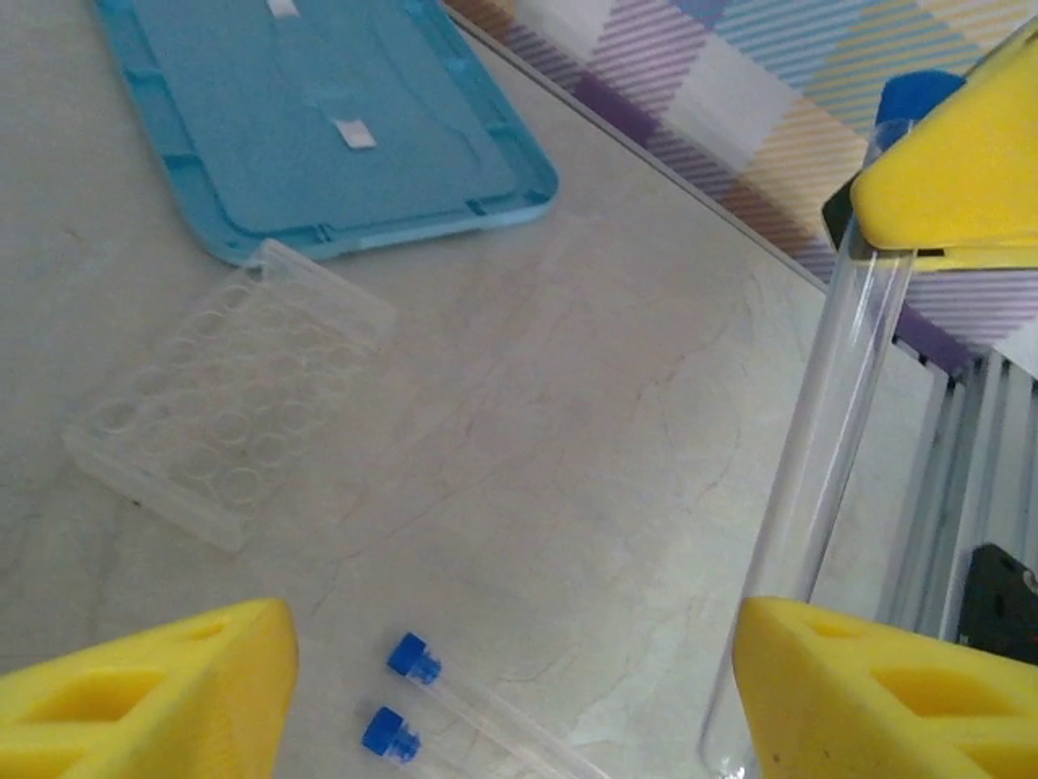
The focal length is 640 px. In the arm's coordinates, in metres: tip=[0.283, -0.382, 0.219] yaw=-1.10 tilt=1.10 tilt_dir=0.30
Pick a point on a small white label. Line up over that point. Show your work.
Small white label: at (354, 130)
Where the gripper would land: (352, 762)
Gap right in the image ≈ -0.050 m
Gap up in the image ≈ 0.360 m
Image right, in the arm's axes = (cos(yaw), sin(yaw)) = (cos(-1.10), sin(-1.10)) = (0.454, -0.891)
Image up, in the arm's axes = (-sin(yaw), cos(yaw)) = (0.891, 0.454)
Move = gap right × image right + gap up × image up = -0.050 × (0.454, -0.891) + 0.360 × (0.891, 0.454) = (0.298, 0.208) m
Goal = tip + move = (0.283, -0.382) + (0.298, 0.208) = (0.581, -0.174) m
Length of the move = √(0.298² + 0.208²) = 0.363 m
Lined up to begin with (within 0.02 m)? 0.363 ≥ 0.02, so no
